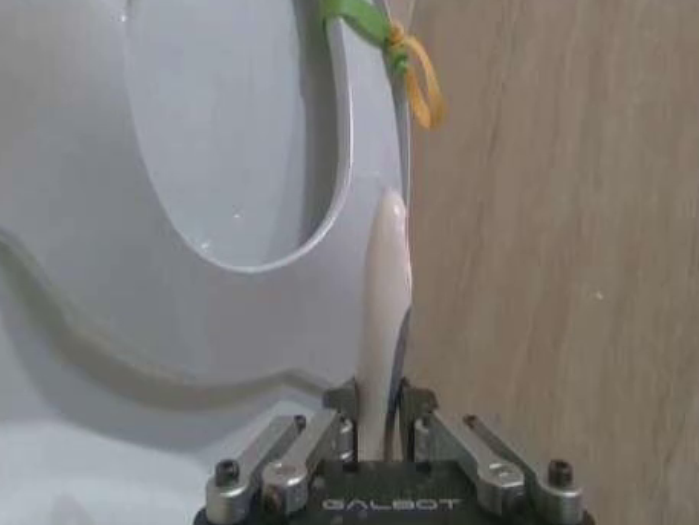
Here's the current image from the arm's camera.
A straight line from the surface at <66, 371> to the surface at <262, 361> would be 0.135 m long.
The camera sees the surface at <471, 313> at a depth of 0.772 m.
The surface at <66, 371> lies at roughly 0.320 m from the camera.
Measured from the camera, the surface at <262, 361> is 0.397 m away.
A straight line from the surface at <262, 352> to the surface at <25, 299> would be 0.162 m long.
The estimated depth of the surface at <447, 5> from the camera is 1.003 m.
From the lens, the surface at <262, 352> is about 0.395 m away.
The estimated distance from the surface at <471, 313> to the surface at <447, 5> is 0.509 m.
